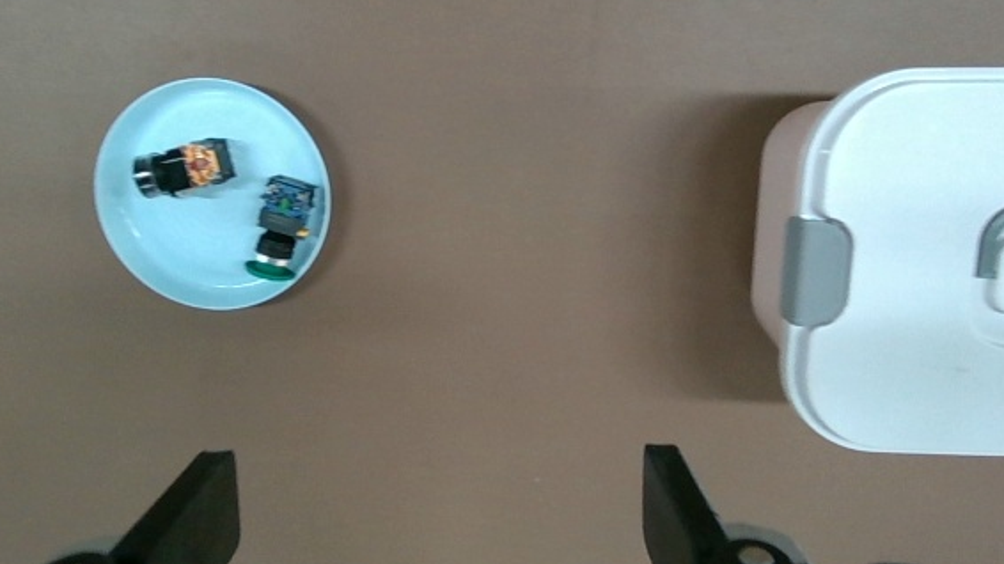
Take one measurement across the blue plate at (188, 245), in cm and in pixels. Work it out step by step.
Actual size ≈ 18.4 cm
Edges: (133, 273), (291, 115)
Size in pixels = √((291 - 133)² + (273 - 115)²) = 223 px
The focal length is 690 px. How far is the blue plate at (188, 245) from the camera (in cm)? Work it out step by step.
Depth = focal length × actual size / size in pixels = 690 × 18.4 / 223 = 56.9 cm
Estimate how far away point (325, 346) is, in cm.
57.8
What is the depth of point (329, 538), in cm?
60.8
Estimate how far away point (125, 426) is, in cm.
59.3
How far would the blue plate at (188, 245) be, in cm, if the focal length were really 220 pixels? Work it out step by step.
Depth = focal length × actual size / size in pixels = 220 × 18.4 / 223 = 18.2 cm
